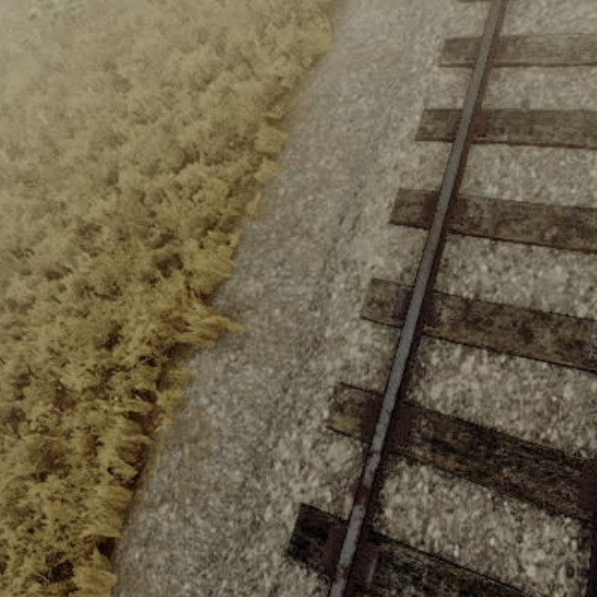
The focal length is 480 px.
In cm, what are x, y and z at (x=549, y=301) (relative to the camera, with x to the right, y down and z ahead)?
(205, 1, 420)

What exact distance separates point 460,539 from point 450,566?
0.20m

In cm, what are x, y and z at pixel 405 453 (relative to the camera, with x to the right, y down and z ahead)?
(82, 122, 398)

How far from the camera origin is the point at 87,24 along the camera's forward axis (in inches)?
349

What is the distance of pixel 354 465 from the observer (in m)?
4.10

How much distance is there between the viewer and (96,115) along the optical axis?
288 inches

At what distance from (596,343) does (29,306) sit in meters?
6.84

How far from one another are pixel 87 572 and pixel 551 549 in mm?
3836

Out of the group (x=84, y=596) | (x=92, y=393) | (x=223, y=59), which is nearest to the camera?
(x=84, y=596)

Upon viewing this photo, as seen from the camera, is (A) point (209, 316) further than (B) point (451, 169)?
Yes

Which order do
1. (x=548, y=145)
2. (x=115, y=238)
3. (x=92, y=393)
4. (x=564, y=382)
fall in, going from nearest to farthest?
(x=564, y=382) → (x=548, y=145) → (x=92, y=393) → (x=115, y=238)

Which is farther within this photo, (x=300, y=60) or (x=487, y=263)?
(x=300, y=60)

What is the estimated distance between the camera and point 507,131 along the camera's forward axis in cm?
488

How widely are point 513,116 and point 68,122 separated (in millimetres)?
7075

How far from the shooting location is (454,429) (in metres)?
3.96

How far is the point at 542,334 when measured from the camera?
13.3 ft

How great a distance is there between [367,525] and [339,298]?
1.96 metres

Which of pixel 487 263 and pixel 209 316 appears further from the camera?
pixel 209 316

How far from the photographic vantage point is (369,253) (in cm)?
481

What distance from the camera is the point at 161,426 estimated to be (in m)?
5.02

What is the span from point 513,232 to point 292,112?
3.46m

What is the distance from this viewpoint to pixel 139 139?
7.01 m

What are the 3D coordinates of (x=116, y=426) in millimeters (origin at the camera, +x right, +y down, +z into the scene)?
(-2010, 1391, 5173)
